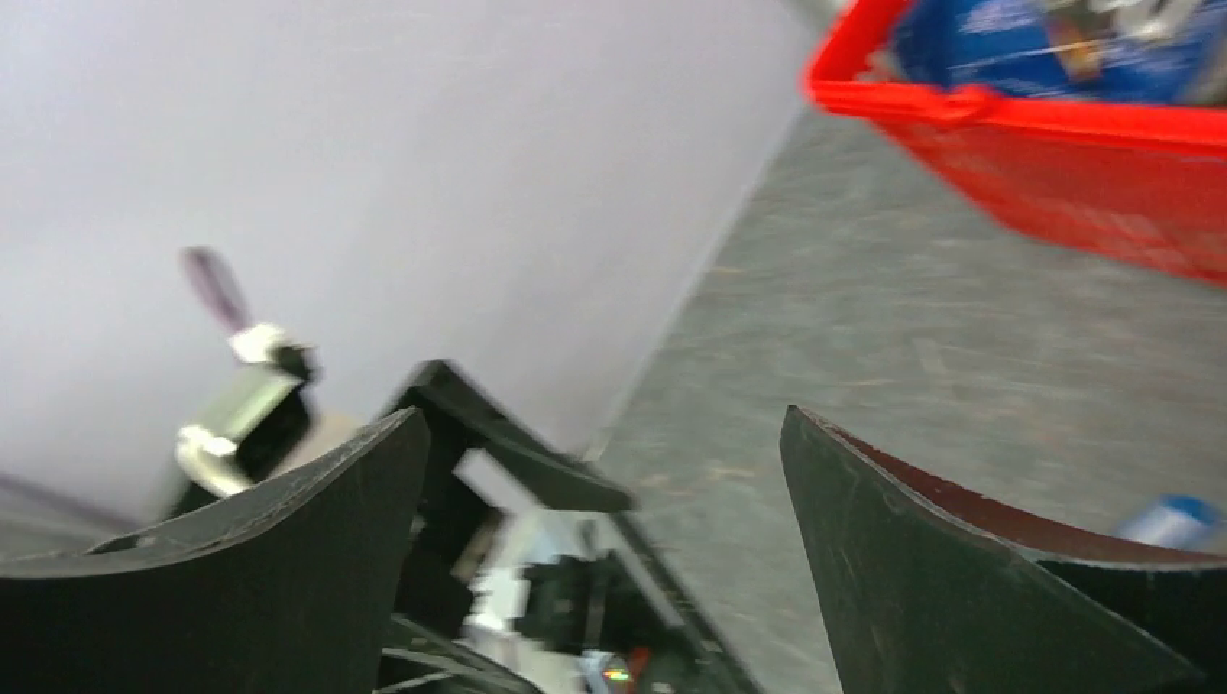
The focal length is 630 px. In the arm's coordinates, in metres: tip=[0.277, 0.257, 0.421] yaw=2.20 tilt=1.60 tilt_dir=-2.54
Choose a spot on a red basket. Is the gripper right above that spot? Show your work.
Red basket: pixel (1097, 177)
Spot straight below the gripper: (1139, 692)
Error right in the picture ~ 0.130 m, after correcting for the viewing angle (in raw pixels, the point is left of the landing spot)
Error up in the picture ~ 0.202 m
Picture right, in the arm's axes = (cos(yaw), sin(yaw)) = (cos(2.20), sin(2.20)) = (-0.589, 0.808)
Picture up, in the arm's axes = (-sin(yaw), cos(yaw)) = (-0.808, -0.589)
Move = error right * picture right + error up * picture up = 0.130 * (-0.589, 0.808) + 0.202 * (-0.808, -0.589) = (-0.240, -0.014) m
Goal = tip + move = (0.277, 0.257) + (-0.240, -0.014) = (0.037, 0.243) m
Distance to move = sqrt((-0.240)**2 + (-0.014)**2) = 0.240 m
Lined up (within 0.02 m)? 0.240 >= 0.02, so no
